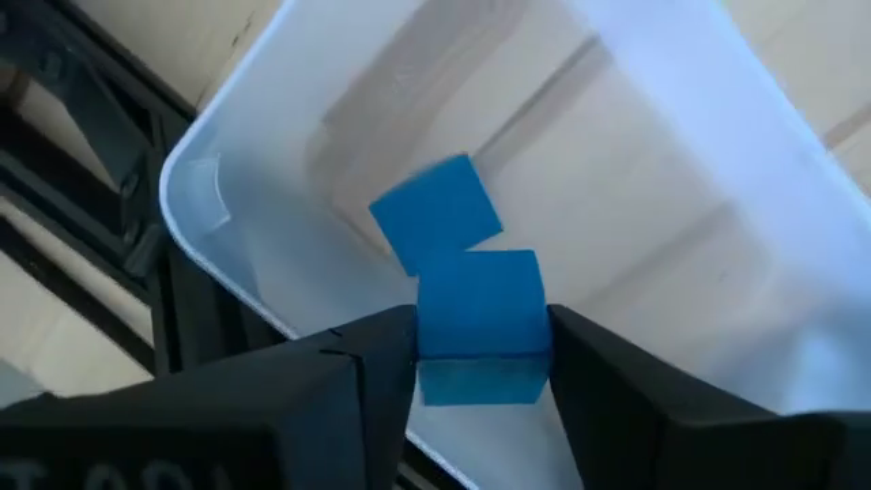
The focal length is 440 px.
[request] Determine the physical width of the blue cube at (x=479, y=324).
[1] 2.9 cm
[2] 1.5 cm
[3] 10.7 cm
[4] 5.5 cm
[reply] [1]
[request] Depth reading at the blue cube at (x=479, y=324)?
[1] 9.8 cm
[2] 19.6 cm
[3] 39.0 cm
[reply] [1]
